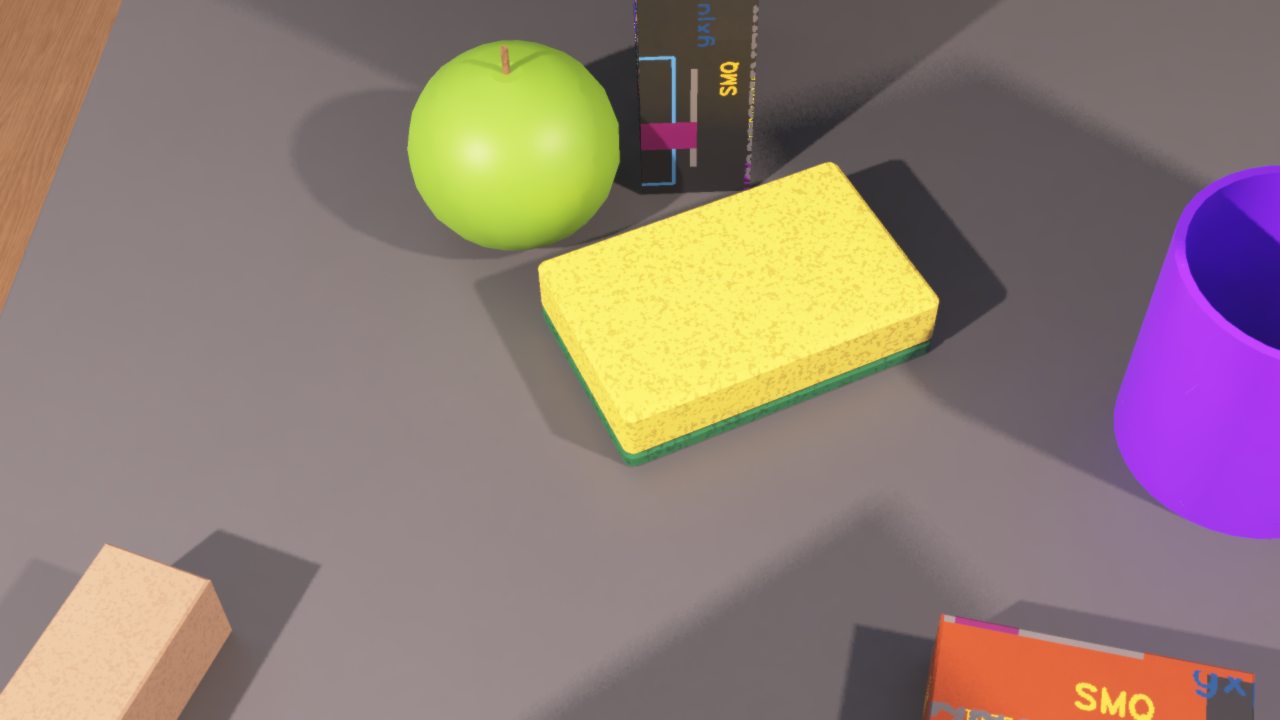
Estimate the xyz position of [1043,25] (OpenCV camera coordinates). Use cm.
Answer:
(15.7, -13.0, 64.2)

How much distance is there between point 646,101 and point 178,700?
0.796ft

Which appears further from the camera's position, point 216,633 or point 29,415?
point 29,415

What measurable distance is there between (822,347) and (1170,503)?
0.115 m

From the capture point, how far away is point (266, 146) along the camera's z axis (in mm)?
608

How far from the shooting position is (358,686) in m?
0.471

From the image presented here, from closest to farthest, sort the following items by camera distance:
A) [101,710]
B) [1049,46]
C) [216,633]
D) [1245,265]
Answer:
[101,710]
[216,633]
[1245,265]
[1049,46]

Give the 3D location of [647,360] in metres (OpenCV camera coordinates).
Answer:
(0.002, 0.000, 0.509)

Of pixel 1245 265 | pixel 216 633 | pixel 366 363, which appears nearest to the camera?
pixel 216 633

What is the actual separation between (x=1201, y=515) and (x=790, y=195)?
0.544 ft

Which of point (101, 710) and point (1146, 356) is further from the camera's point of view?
point (1146, 356)

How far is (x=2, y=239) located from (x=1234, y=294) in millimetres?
1294

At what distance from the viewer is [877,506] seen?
19.90 inches

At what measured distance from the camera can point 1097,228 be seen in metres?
0.575

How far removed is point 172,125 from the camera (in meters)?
0.616

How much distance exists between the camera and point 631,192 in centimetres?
59.0

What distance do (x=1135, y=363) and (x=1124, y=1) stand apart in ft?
0.696

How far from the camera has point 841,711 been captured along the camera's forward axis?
0.463 meters

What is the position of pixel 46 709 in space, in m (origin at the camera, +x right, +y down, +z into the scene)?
(-0.156, 0.092, 0.435)

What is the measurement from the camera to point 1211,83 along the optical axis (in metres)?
0.620

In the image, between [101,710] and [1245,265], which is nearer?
[101,710]

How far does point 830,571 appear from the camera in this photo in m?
0.491

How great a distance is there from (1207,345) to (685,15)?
0.627 feet
